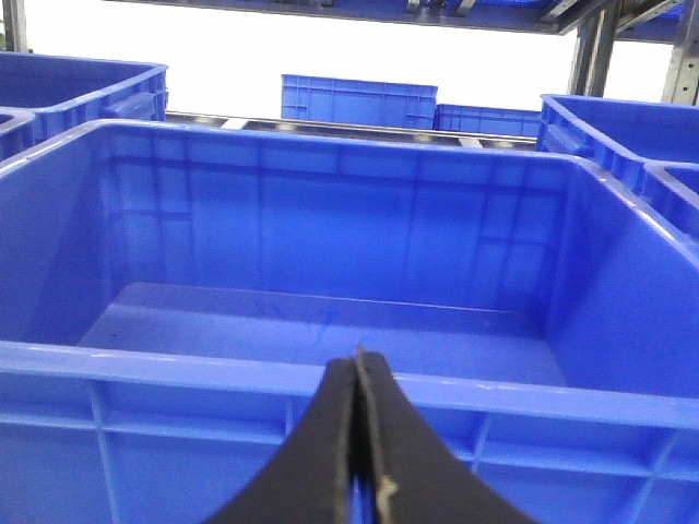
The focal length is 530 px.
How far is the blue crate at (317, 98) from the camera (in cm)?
136.8
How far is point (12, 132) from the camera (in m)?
0.426
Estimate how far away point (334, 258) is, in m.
0.499
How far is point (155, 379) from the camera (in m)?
0.180
